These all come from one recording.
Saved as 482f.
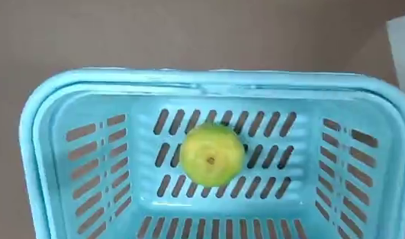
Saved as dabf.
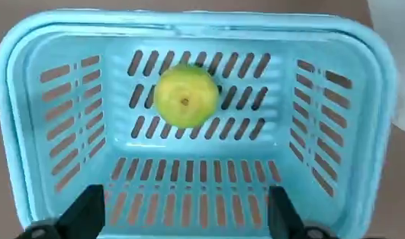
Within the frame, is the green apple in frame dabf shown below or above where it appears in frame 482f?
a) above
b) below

a

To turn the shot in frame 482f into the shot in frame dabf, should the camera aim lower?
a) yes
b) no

a

